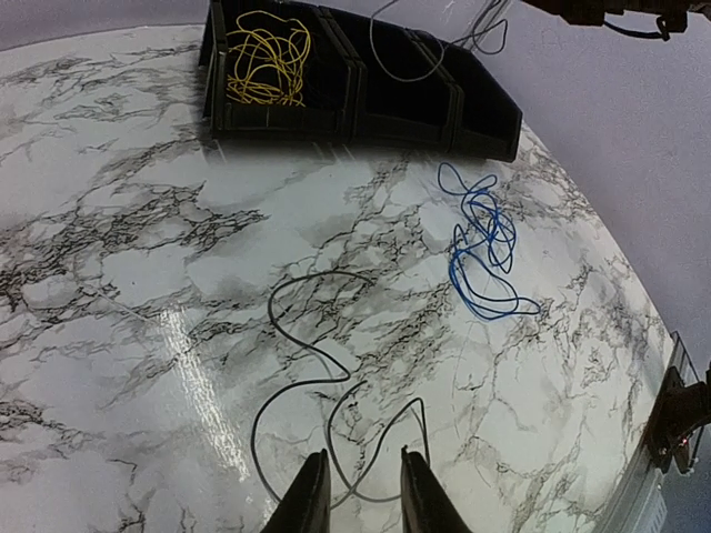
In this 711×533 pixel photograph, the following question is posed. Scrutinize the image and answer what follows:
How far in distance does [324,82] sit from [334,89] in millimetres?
24

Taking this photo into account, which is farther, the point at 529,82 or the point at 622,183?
the point at 529,82

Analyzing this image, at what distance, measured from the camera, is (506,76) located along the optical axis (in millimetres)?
665

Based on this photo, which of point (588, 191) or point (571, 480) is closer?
point (571, 480)

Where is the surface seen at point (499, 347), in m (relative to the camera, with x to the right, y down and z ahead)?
(0.118, 0.063, 0.306)

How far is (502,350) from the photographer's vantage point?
0.307 m

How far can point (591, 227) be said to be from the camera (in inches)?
20.54

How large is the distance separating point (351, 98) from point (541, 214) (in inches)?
11.93

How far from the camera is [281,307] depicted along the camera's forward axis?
0.243 metres

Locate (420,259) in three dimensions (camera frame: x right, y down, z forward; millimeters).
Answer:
(49, -13, 318)

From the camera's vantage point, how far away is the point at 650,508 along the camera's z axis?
11.44 inches

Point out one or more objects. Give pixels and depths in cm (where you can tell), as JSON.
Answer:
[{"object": "tray", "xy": [289, 120], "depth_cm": 28.1}, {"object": "black cable", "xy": [270, 311]}, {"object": "blue cable", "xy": [489, 228]}]

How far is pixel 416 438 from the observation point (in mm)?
235

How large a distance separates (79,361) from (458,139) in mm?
390

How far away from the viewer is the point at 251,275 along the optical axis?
9.63 inches

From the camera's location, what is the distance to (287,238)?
27.2 cm

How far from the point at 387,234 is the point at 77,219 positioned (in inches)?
9.60
